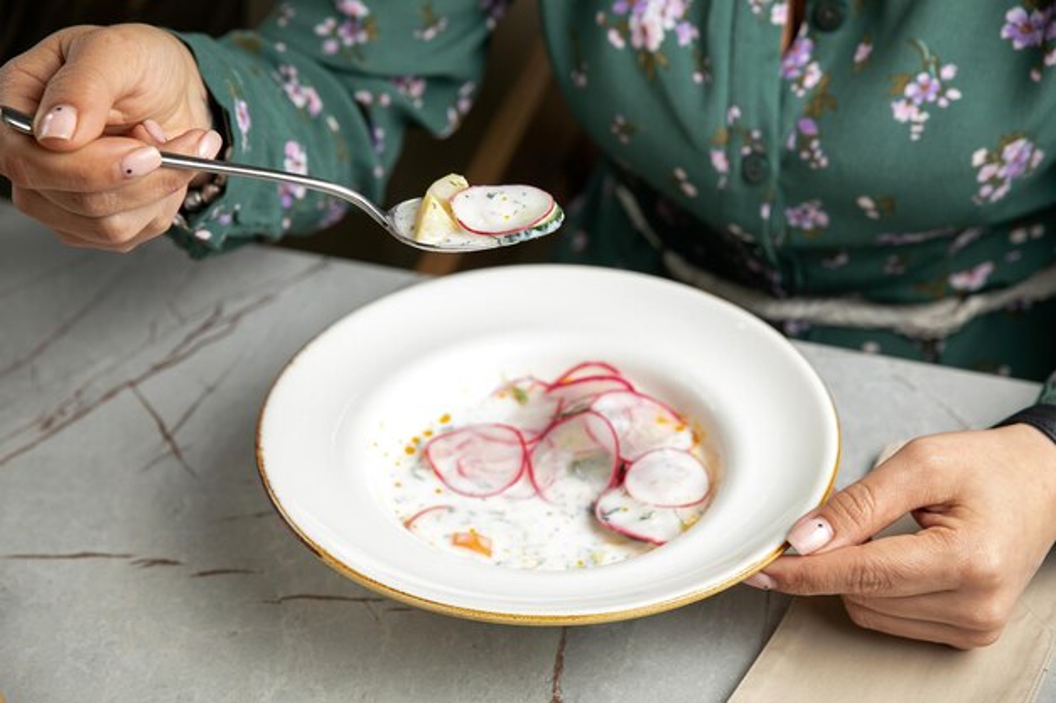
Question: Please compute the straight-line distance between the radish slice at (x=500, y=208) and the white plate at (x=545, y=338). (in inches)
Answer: About 4.2 in apart.

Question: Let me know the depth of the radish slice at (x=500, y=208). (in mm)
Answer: The depth is 826 mm.

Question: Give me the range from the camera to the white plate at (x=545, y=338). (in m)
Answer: Roughly 0.912 m.

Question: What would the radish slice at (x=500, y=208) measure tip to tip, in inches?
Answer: I'd say 1.8 in.

